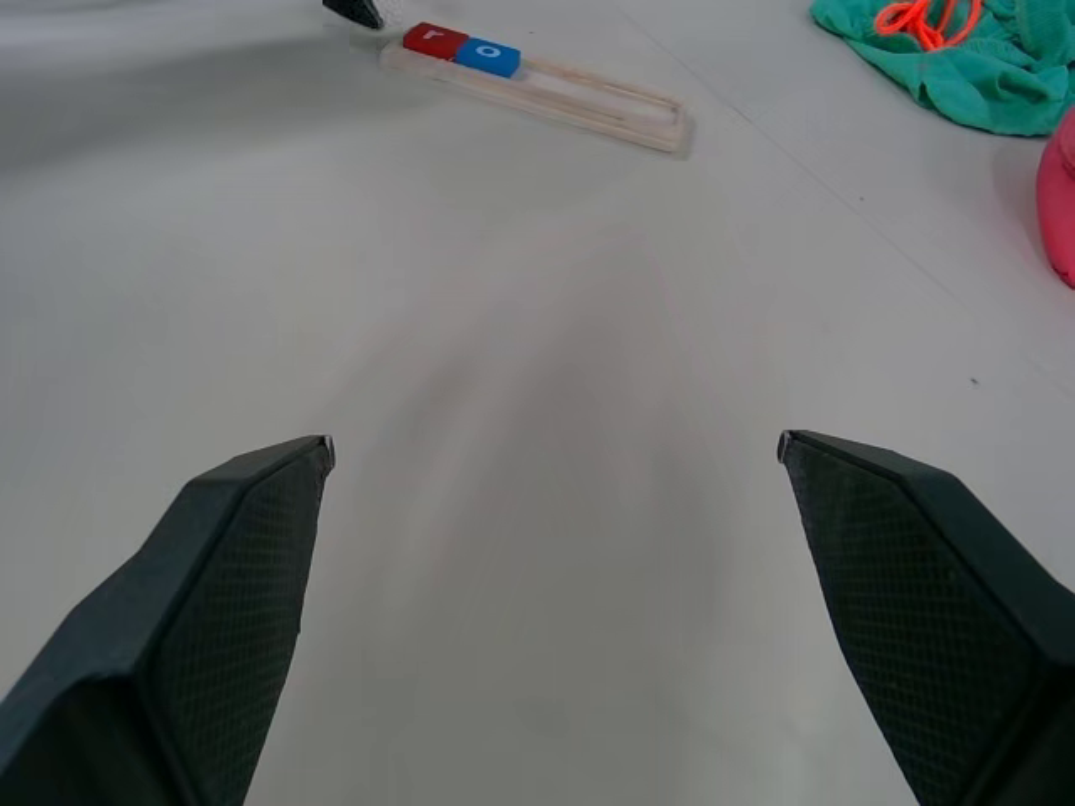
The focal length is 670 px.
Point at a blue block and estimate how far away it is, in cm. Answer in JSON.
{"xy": [491, 57], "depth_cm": 37.5}
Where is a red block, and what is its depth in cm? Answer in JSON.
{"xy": [434, 41], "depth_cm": 38.0}
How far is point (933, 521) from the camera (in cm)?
6.7
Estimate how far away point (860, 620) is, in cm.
8.0
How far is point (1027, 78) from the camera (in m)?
0.466
